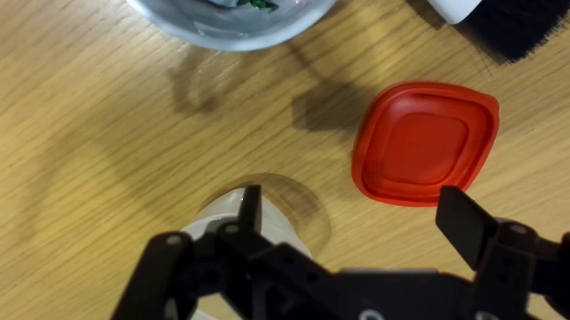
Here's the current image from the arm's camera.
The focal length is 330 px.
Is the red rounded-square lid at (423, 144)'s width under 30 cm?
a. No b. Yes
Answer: b
